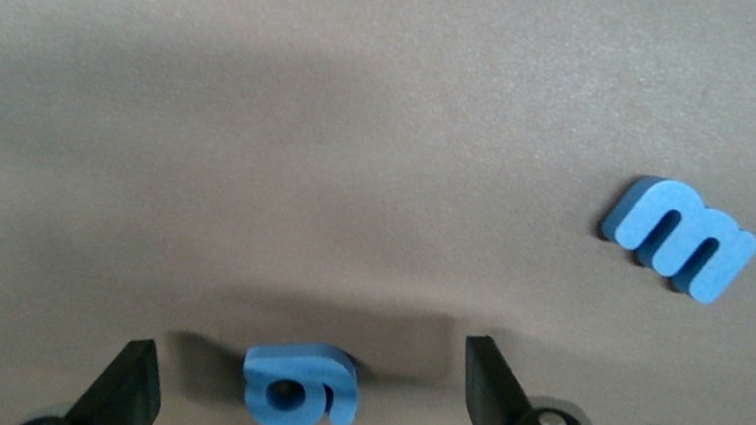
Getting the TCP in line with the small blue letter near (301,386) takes 0.3 centimeters left and 0.8 centimeters down.
